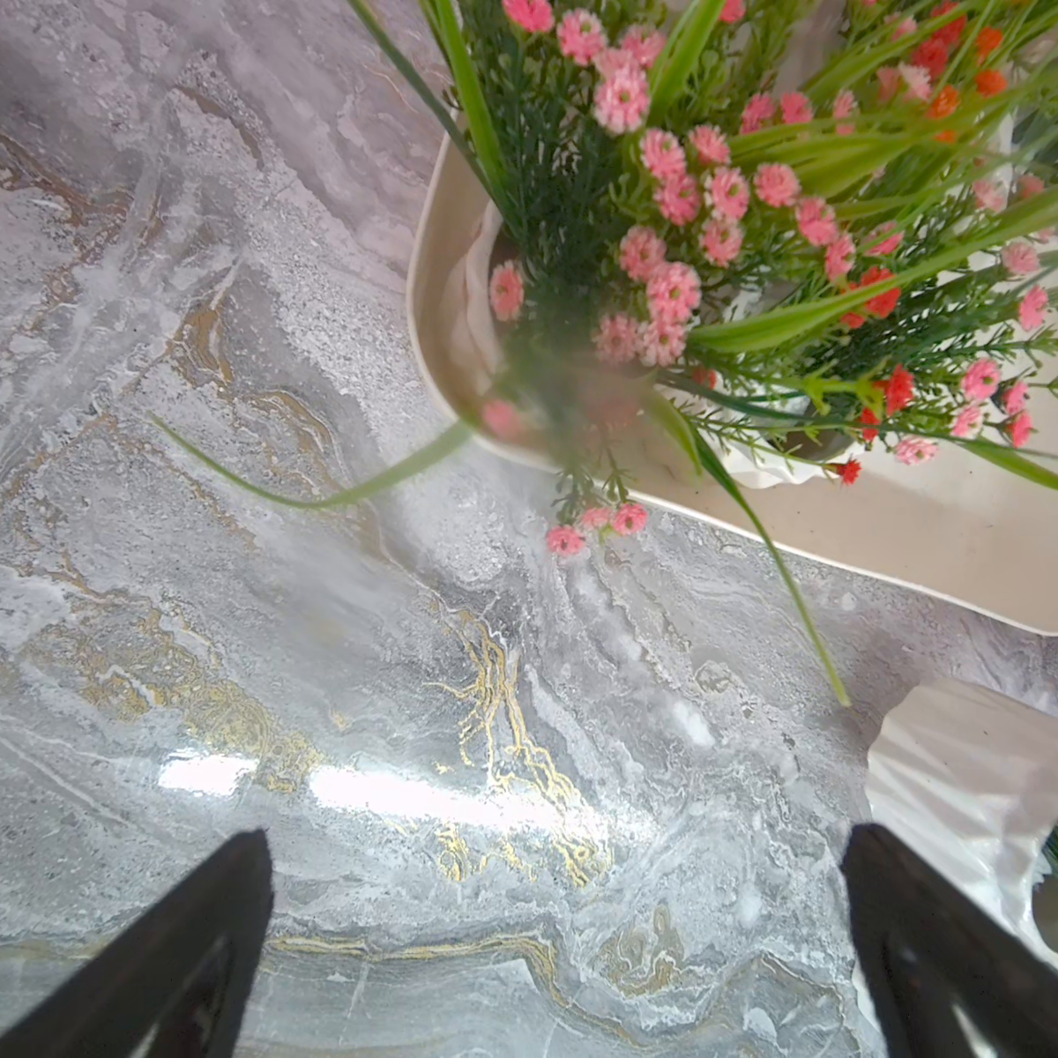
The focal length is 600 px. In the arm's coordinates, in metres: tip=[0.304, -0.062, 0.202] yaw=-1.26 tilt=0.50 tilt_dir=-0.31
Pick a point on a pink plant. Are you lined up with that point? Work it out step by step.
Pink plant: pixel (506, 277)
Going straight down, the gripper lands at: (437, 608)
Gap right in the picture ≈ 0.002 m
Gap up in the picture ≈ 0.099 m
Picture right, in the arm's axes = (cos(yaw), sin(yaw)) = (cos(-1.26), sin(-1.26)) = (0.306, -0.952)
Picture up, in the arm's axes = (-sin(yaw), cos(yaw)) = (0.952, 0.306)
Move = gap right × picture right + gap up × picture up = 0.002 × (0.306, -0.952) + 0.099 × (0.952, 0.306) = (0.095, 0.028) m
Goal = tip + move = (0.304, -0.062) + (0.095, 0.028) = (0.399, -0.034) m
Distance to move = √(0.095² + 0.028²) = 0.099 m
Lined up (within 0.02 m)? 0.099 ≥ 0.02, so no
